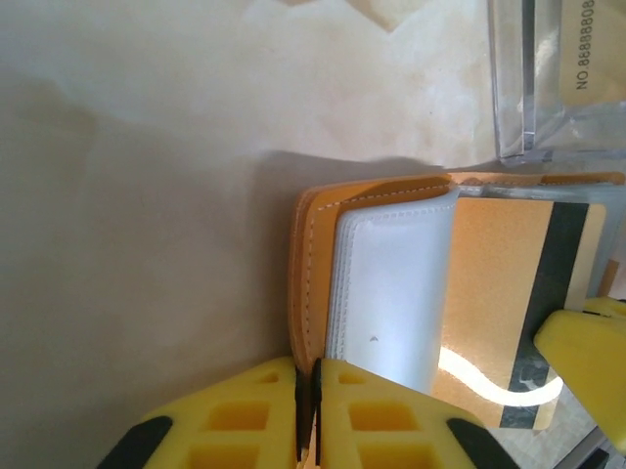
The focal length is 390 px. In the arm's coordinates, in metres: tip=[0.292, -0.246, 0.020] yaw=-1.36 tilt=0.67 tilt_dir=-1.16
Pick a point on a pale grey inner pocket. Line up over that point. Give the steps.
Pale grey inner pocket: at (391, 283)
Going straight down, the gripper lands at: (294, 364)
Gap right in the picture: about 0.018 m
Gap up in the picture: about 0.024 m
Picture right, in the arm's axes = (cos(yaw), sin(yaw)) = (cos(-1.36), sin(-1.36)) = (0.209, -0.978)
Picture up, in the arm's axes = (-sin(yaw), cos(yaw)) = (0.978, 0.209)
Move = gap right * picture right + gap up * picture up = 0.018 * (0.209, -0.978) + 0.024 * (0.978, 0.209) = (0.027, -0.013) m
New position = tip + move = (0.292, -0.246) + (0.027, -0.013) = (0.319, -0.259) m
Length of the move = sqrt(0.027^2 + (-0.013)^2) = 0.030 m
Lined up before moving (within 0.02 m)? 0.030 >= 0.02, so no
